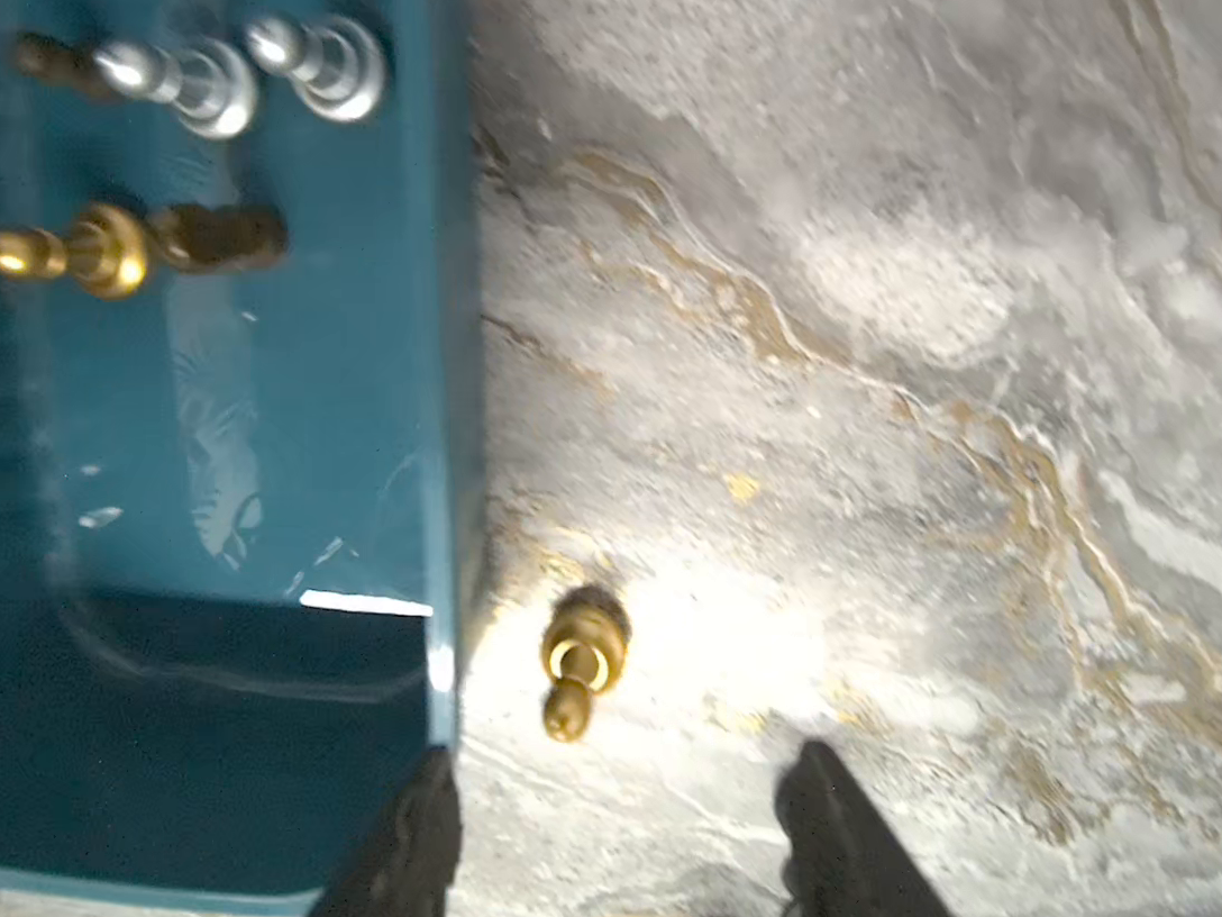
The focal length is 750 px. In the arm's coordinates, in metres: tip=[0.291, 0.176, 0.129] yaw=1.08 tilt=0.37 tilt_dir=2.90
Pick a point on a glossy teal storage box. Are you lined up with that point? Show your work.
Glossy teal storage box: at (128, 526)
Going straight down, the gripper lands at: (677, 504)
Offset right in the image ≈ -0.168 m
Offset up in the image ≈ -0.013 m
Image right, in the arm's axes = (cos(yaw), sin(yaw)) = (cos(1.08), sin(1.08)) = (0.471, 0.882)
Image up, in the arm's axes = (-sin(yaw), cos(yaw)) = (-0.882, 0.471)
Move = offset right * image right + offset up * image up = -0.168 * (0.471, 0.882) + (-0.013) * (-0.882, 0.471) = (-0.068, -0.154) m
New position = tip + move = (0.291, 0.176) + (-0.068, -0.154) = (0.223, 0.022) m
Distance to move = sqrt((-0.068)^2 + (-0.154)^2) = 0.168 m
Lined up (within 0.02 m)? 0.168 >= 0.02, so no
